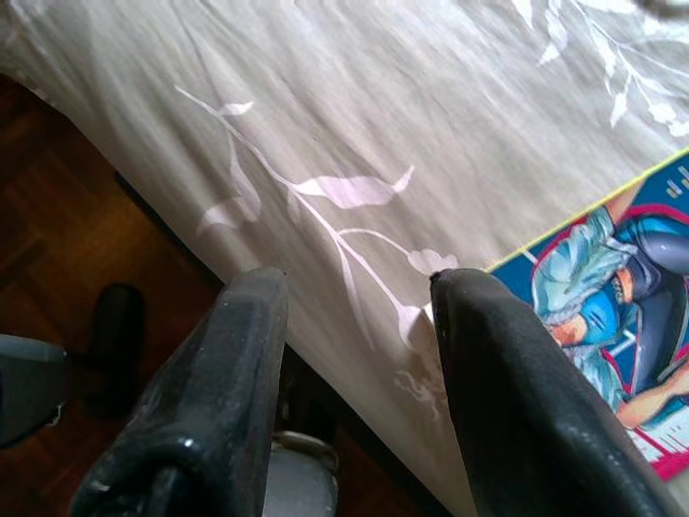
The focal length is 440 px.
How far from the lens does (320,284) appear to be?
0.848ft

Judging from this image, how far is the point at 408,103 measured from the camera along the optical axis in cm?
26.2

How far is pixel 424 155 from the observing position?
25.8cm

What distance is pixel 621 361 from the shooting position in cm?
23.9

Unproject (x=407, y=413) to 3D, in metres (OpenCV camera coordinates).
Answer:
(0.040, 0.096, 0.262)

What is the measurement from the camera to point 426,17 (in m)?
0.271

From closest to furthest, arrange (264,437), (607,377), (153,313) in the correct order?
(264,437)
(607,377)
(153,313)

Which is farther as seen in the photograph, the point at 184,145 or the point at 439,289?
the point at 184,145

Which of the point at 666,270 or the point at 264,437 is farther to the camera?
the point at 666,270

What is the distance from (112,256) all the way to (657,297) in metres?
0.803

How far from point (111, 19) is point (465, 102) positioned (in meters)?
0.227

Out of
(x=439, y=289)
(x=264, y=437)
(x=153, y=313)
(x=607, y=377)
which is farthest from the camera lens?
(x=153, y=313)

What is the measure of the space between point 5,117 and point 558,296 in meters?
1.026

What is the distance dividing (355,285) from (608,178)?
166 millimetres

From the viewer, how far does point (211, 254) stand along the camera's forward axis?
28.4 centimetres

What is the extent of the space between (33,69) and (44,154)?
0.657 m

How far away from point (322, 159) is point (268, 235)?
5.6 cm

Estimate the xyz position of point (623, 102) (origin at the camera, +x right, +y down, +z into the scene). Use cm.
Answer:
(17.7, -9.5, 26.7)

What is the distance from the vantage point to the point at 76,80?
0.278 m

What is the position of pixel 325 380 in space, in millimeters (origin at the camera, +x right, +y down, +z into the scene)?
(-11, 83, 285)

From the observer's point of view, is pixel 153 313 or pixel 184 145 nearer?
pixel 184 145

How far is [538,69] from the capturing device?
0.268 m

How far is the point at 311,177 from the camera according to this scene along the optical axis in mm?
256
